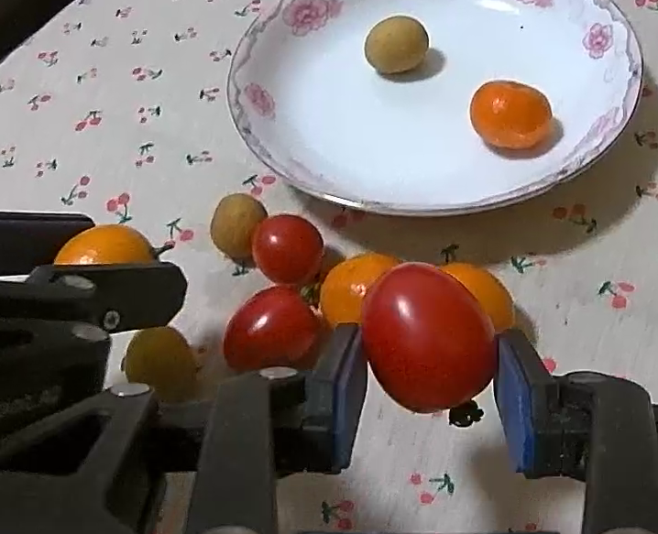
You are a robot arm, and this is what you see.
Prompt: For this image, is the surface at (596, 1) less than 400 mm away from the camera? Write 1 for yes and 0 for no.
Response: 1

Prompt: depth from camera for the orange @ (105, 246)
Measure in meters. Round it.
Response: 0.20 m

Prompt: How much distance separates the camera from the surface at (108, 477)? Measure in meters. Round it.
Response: 0.07 m

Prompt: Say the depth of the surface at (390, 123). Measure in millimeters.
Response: 311 mm

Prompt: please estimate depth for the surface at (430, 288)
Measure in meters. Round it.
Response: 0.14 m

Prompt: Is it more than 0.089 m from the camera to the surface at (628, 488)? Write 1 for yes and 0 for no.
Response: 0

